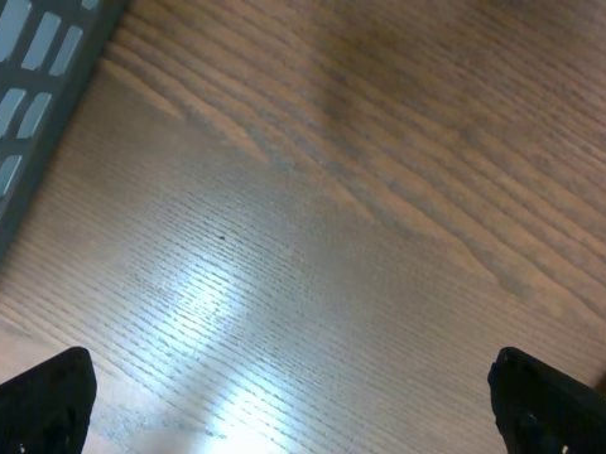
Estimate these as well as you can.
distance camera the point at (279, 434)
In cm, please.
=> About 28 centimeters.
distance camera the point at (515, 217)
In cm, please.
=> About 25 centimeters.
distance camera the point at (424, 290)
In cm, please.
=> About 26 centimeters.
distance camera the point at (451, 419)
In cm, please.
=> About 28 centimeters.
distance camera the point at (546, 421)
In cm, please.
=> About 8 centimeters.
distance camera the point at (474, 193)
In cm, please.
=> About 25 centimeters.
